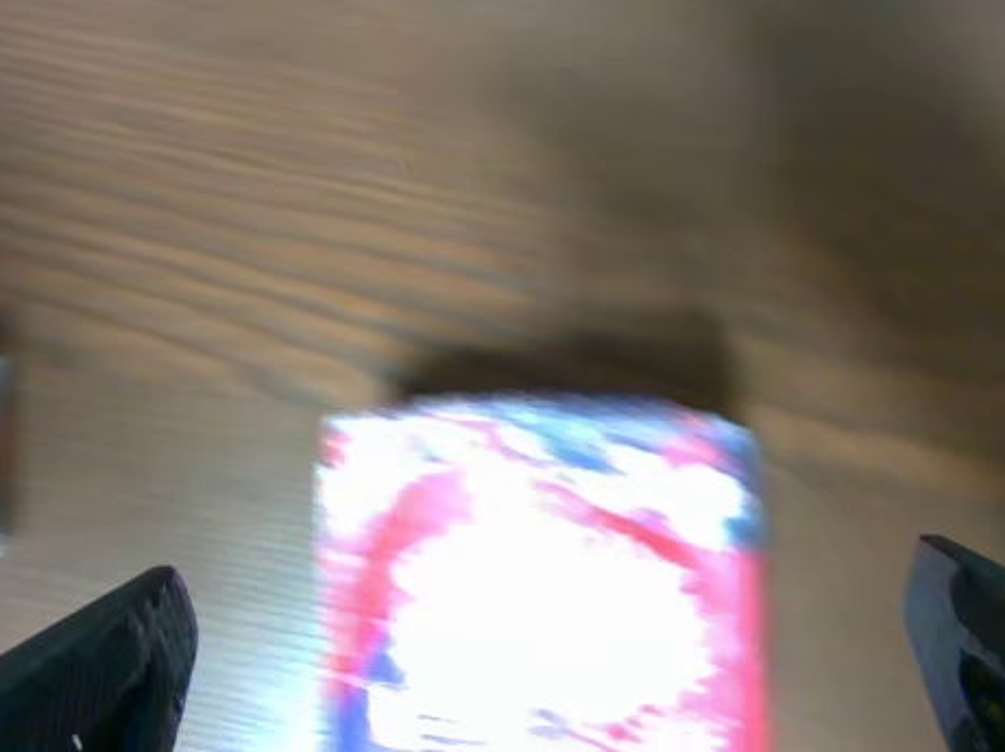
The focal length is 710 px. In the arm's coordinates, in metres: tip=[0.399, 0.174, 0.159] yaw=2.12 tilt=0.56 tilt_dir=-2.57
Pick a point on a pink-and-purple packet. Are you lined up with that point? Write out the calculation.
Pink-and-purple packet: at (543, 526)
Spot straight below the gripper: (536, 527)
Error right in the image ≈ 0.003 m
Error up in the image ≈ 0.001 m
Image right, in the arm's axes = (cos(yaw), sin(yaw)) = (cos(2.12), sin(2.12)) = (-0.522, 0.853)
Image up, in the arm's axes = (-sin(yaw), cos(yaw)) = (-0.853, -0.522)
Move = error right · image right + error up · image up = 0.003 · (-0.522, 0.853) + 0.001 · (-0.853, -0.522) = (-0.002, 0.002) m
Goal = tip + move = (0.399, 0.174) + (-0.002, 0.002) = (0.397, 0.176) m
Length of the move = √((-0.002)² + 0.002²) = 0.003 m
Lined up (within 0.02 m)? 0.003 < 0.02, so yes
